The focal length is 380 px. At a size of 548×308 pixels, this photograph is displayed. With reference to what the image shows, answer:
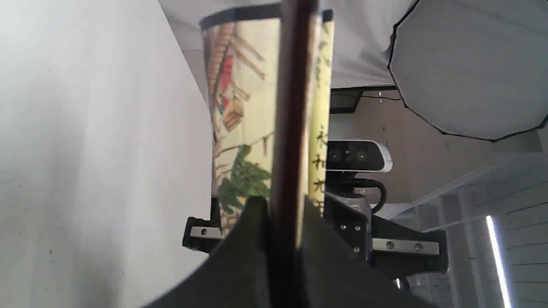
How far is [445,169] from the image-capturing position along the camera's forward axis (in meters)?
4.267

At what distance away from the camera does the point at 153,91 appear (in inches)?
17.19

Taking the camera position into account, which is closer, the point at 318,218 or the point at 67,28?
the point at 318,218

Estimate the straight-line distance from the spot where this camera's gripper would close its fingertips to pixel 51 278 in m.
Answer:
0.183

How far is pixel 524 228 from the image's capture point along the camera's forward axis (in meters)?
3.491

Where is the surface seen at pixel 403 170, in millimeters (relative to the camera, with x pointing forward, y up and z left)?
(5108, -521, -1774)

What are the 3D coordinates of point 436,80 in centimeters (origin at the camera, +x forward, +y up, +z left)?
(205.9, 27.0, -88.6)

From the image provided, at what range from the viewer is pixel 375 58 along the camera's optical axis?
226.8 cm

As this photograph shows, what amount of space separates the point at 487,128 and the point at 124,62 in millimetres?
2041

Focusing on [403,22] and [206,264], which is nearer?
[206,264]

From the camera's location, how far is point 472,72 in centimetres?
201.9

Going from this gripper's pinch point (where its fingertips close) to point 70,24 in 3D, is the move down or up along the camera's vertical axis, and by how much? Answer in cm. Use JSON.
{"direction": "up", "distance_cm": 10.3}

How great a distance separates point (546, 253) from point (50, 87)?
4.037 metres

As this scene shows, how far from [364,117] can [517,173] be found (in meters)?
2.895

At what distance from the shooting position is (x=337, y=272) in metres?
0.074

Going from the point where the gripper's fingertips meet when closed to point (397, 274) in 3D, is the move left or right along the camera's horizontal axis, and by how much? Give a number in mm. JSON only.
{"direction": "right", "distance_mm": 83}

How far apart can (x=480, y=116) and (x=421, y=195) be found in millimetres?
2954

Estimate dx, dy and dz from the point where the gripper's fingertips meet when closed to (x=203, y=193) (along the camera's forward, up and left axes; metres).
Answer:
(0.599, -0.086, 0.125)

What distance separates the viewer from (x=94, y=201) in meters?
0.290

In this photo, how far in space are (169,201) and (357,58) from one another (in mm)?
1994

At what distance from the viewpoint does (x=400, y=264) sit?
0.844 feet

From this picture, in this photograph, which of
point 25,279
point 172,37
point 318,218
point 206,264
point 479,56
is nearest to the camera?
point 206,264

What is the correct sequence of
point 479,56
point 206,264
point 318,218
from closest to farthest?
point 206,264 → point 318,218 → point 479,56

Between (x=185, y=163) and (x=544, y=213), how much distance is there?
3697 mm

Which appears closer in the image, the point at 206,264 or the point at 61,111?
the point at 206,264

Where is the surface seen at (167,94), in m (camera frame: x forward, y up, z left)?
(0.492, 0.047, 0.130)

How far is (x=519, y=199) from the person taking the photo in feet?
11.649
